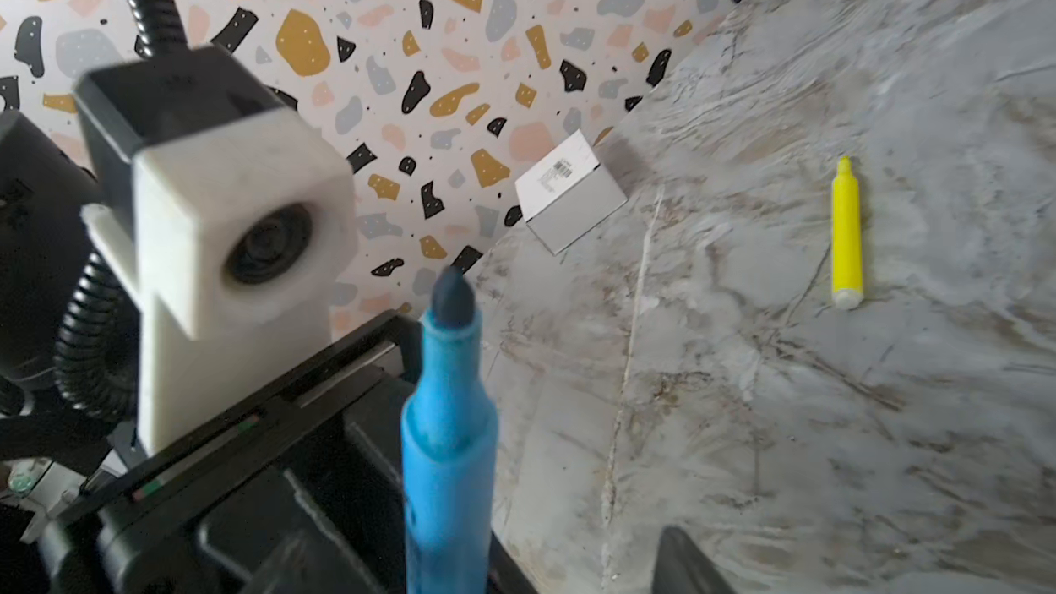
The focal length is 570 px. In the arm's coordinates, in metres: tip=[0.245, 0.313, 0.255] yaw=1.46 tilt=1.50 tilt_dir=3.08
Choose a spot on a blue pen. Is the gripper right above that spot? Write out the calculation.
Blue pen: at (449, 420)
Where the gripper would land: (488, 560)
Gap right in the image ≈ 0.013 m (measured in the arm's xy plane; from this camera angle, the point appears left of the landing spot)
Gap up in the image ≈ 0.002 m
Image right, in the arm's axes = (cos(yaw), sin(yaw)) = (cos(1.46), sin(1.46)) = (0.111, 0.994)
Image up, in the arm's axes = (-sin(yaw), cos(yaw)) = (-0.994, 0.111)
Move = gap right * image right + gap up * image up = 0.013 * (0.111, 0.994) + 0.002 * (-0.994, 0.111) = (-0.001, 0.013) m
New position = tip + move = (0.245, 0.313) + (-0.001, 0.013) = (0.244, 0.326) m
Length of the move = sqrt((-0.001)^2 + 0.013^2) = 0.013 m
Lined up (within 0.02 m)? 0.013 < 0.02, so yes
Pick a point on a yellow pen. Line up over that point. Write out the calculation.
Yellow pen: at (848, 220)
Where the gripper would land: (488, 560)
Gap right in the image ≈ 0.129 m
Gap up in the image ≈ 0.263 m
Image right, in the arm's axes = (cos(yaw), sin(yaw)) = (cos(1.46), sin(1.46)) = (0.111, 0.994)
Image up, in the arm's axes = (-sin(yaw), cos(yaw)) = (-0.994, 0.111)
Move = gap right * image right + gap up * image up = 0.129 * (0.111, 0.994) + 0.263 * (-0.994, 0.111) = (-0.247, 0.157) m
New position = tip + move = (0.245, 0.313) + (-0.247, 0.157) = (-0.002, 0.470) m
Length of the move = sqrt((-0.247)^2 + 0.157^2) = 0.293 m
Lined up before moving (within 0.02 m)? 0.293 >= 0.02, so no
